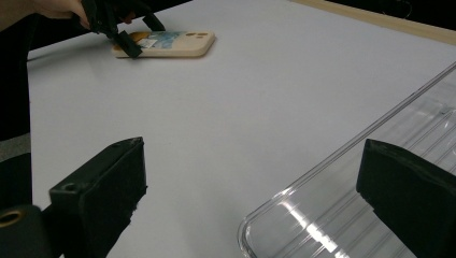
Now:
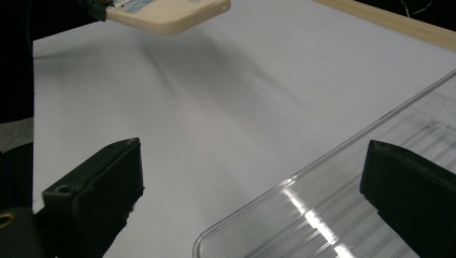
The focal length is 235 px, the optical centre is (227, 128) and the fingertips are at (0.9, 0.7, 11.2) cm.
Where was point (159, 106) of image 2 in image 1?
[162, 108]
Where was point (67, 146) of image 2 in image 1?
[66, 150]
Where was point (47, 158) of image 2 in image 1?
[46, 163]
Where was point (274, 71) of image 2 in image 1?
[275, 71]
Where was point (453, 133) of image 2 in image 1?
out of view
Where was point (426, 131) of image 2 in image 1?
[442, 117]
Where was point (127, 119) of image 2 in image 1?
[128, 122]
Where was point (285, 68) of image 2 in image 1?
[286, 68]
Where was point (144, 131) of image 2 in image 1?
[146, 133]
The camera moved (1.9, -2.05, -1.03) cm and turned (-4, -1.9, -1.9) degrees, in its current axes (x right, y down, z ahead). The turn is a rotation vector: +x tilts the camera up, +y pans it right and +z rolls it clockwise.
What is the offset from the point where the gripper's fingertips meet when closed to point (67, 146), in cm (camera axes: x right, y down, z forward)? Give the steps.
In image 1: (66, 150)
Lens distortion: small
With the camera's turn undone = (66, 150) rotated by (4, 1.9, 1.9) degrees = (77, 128)
Shift in y = 128 - 146 = -18 px
Pixels from centre = 128 - 128 = 0 px
Depth = (focal length * move down - pixels from centre * move ahead) / shift = (235 * (-2.05) - 0 * (-1.03)) / (-18) = (-481.75 - 0) / (-18) = -481.75 / (-18) = 26.8 cm
Right of the camera ~ -18.5 cm
Down from the camera ~ 2.1 cm
From the fingertips = (right, down, depth) - fingertips = (-18.5, 2.1, 26.8) - (0.9, 0.7, 11.2) = (-19.4, 1.4, 15.6) cm
Is that point where the fingertips would close? no
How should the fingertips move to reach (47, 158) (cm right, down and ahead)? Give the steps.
In image 1: (46, 163)
Lens distortion: small
With the camera's turn undone = (46, 163) rotated by (4, 1.9, 1.9) degrees = (59, 140)
Shift in y = 140 - 158 = -18 px
Pixels from centre = 140 - 128 = 12 px
Depth = (focal length * move down - pixels from centre * move ahead) / shift = (235 * (-2.05) - 12 * (-1.03)) / (-18) = (-481.75 - (-12.36)) / (-18) = -469.39 / (-18) = 26.1 cm
Right of the camera ~ -20.2 cm
Down from the camera ~ 3.4 cm
From the fingertips = (right, down, depth) - fingertips = (-20.2, 3.4, 26.1) - (0.9, 0.7, 11.2) = (-21.1, 2.7, 14.9) cm
Is that point where the fingertips would close? no
